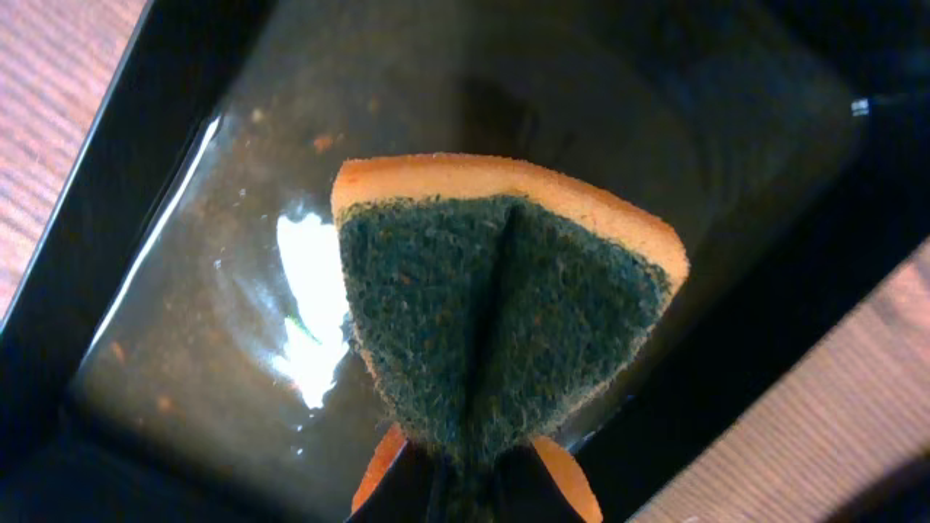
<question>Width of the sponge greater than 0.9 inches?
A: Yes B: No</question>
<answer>A: Yes</answer>
